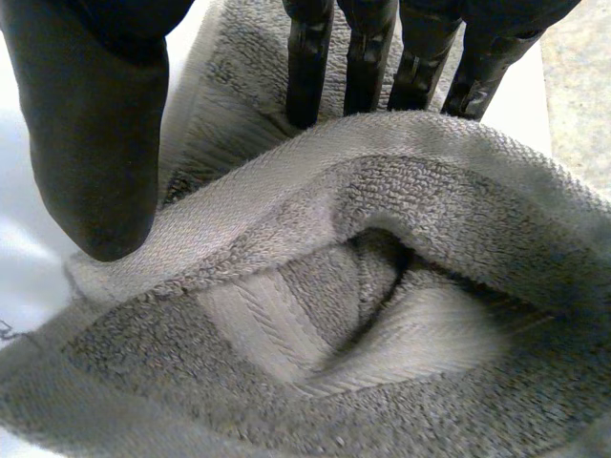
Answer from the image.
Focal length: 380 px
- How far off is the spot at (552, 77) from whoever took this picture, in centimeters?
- about 68.1 cm
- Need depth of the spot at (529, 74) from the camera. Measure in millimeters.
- about 648 mm
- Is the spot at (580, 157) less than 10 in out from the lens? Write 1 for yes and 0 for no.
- 0
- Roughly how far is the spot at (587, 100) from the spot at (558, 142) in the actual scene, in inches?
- about 3.1 in
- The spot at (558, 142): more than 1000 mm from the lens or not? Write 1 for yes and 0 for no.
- 0
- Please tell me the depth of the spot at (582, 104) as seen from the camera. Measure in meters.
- about 0.636 m
